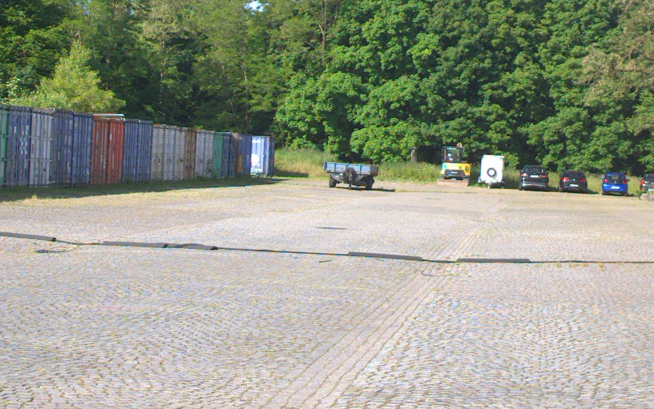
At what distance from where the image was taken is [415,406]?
10.4m

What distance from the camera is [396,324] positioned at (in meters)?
15.9

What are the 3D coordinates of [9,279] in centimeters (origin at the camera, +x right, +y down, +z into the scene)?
(-355, 82, 1804)

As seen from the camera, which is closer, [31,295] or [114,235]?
[31,295]

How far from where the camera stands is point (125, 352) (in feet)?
39.2

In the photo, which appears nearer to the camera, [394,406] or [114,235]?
[394,406]

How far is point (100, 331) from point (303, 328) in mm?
2260

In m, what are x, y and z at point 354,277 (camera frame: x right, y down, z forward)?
(0.36, 0.97, 21.58)

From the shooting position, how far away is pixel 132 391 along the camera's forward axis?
33.6 ft

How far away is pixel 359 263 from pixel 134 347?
12396mm

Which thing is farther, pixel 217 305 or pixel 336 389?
pixel 217 305

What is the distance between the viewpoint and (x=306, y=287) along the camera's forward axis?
1938 cm

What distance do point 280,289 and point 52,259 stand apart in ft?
14.7

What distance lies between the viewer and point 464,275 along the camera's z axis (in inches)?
948

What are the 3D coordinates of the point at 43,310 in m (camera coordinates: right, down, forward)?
(-2.56, 0.95, 14.63)

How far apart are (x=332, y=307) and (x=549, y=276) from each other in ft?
23.7

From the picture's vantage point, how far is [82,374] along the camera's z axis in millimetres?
10750

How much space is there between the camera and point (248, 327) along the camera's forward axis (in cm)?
1444

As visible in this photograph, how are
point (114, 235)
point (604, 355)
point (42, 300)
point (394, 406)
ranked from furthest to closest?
1. point (114, 235)
2. point (42, 300)
3. point (604, 355)
4. point (394, 406)

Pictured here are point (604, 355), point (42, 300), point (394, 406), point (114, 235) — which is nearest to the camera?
point (394, 406)

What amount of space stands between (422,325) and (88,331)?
3837 mm

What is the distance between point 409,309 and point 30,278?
429cm

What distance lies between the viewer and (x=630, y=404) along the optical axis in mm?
10628
